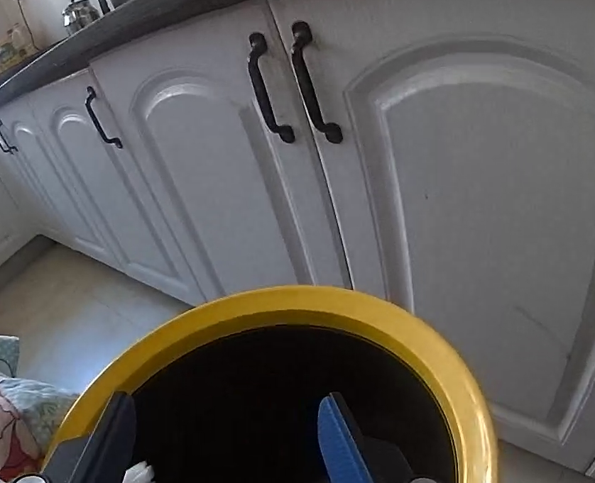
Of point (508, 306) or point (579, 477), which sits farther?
point (579, 477)

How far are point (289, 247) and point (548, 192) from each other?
1.225ft

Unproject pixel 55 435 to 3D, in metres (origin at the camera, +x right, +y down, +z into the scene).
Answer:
(-0.163, 0.131, 0.241)

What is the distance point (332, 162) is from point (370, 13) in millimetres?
174

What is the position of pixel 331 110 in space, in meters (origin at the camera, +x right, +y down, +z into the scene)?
(0.037, -0.130, 0.418)

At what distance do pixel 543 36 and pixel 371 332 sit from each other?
245 mm

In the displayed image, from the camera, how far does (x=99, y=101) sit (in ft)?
2.183

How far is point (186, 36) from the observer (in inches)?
18.16

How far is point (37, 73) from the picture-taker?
70.1 centimetres

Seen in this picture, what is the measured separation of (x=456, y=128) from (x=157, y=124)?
438 mm

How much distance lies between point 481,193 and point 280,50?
0.763 ft

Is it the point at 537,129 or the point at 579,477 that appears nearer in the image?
the point at 537,129

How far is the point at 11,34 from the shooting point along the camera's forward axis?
1620 mm

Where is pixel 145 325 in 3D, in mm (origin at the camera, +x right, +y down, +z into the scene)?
(-412, 226, 1123)

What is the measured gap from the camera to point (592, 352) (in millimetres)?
369

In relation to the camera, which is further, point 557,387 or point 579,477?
point 579,477

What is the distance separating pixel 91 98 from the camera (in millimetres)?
657

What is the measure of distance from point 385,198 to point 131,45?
393 mm

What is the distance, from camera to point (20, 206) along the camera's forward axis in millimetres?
1550

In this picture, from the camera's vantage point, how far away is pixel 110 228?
3.397 ft

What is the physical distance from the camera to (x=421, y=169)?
39.7 cm

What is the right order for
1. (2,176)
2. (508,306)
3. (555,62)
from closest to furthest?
(555,62)
(508,306)
(2,176)

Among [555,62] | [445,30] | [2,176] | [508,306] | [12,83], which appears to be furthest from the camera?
[2,176]
